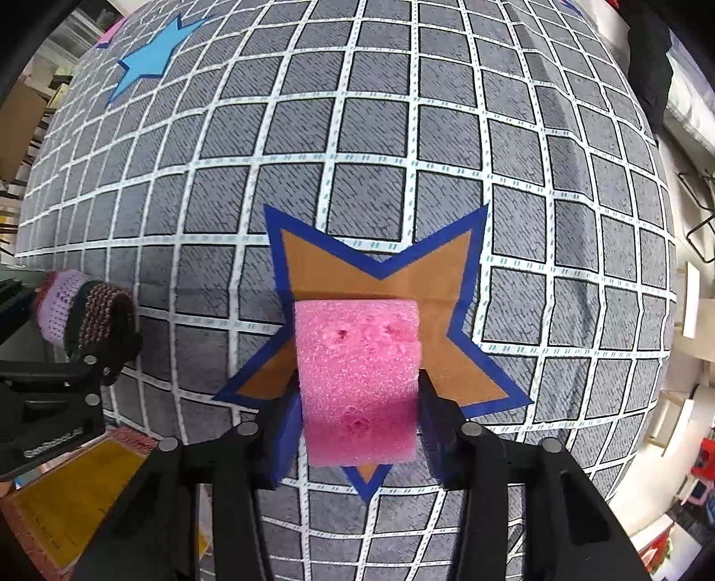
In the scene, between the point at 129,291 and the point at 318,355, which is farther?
the point at 129,291

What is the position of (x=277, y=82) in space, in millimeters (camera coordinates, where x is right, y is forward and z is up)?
(-47, 114, 128)

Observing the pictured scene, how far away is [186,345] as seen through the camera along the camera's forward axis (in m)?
0.125

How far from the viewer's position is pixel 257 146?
4.60 inches

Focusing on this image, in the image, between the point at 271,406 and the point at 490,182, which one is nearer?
the point at 271,406

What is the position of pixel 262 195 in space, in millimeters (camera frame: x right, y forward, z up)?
(-47, 118, 52)

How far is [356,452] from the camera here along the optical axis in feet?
0.342

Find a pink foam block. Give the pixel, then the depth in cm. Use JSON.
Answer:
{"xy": [357, 380], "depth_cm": 10.3}

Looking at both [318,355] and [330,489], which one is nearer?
[318,355]

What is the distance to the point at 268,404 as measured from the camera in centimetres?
9.1

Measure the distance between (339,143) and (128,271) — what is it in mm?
145

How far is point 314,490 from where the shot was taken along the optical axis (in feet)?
0.411

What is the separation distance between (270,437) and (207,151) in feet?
0.475

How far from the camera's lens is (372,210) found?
0.382 feet

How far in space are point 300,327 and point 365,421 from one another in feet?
0.150

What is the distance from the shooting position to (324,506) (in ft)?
0.412

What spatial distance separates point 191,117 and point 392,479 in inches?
9.49

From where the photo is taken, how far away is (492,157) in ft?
0.367

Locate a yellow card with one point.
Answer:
(72, 496)
